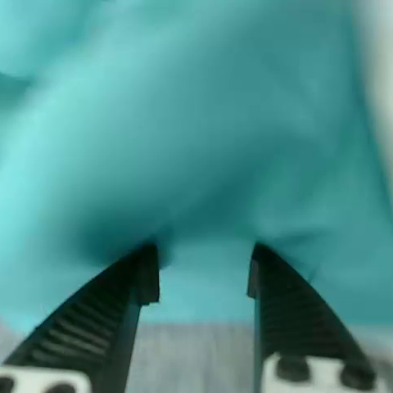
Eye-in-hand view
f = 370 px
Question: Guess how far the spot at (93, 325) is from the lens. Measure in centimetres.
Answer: Estimated at 9.2 cm.

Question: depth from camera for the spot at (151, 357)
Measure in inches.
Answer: 7.3 in, roughly.

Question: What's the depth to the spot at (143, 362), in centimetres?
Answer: The camera is 18.5 cm from the spot at (143, 362).

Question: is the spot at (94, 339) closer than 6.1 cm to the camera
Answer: No

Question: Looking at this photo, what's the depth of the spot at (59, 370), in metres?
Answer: 0.078 m or so.

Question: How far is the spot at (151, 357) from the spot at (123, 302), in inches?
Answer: Roughly 3.8 in in a straight line.

